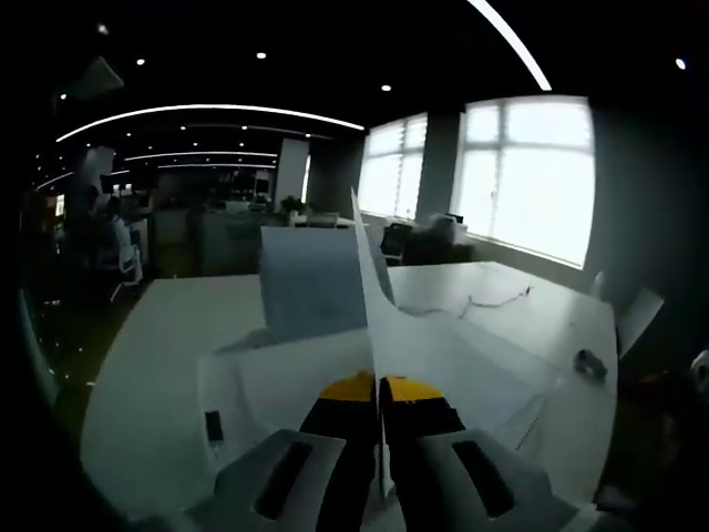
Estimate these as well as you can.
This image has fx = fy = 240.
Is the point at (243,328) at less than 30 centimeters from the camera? No.
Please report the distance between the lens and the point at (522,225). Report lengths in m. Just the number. 2.076
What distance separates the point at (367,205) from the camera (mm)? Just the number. 4669
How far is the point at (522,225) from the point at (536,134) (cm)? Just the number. 104.0
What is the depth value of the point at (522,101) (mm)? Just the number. 1749
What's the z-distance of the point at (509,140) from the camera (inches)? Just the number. 80.2
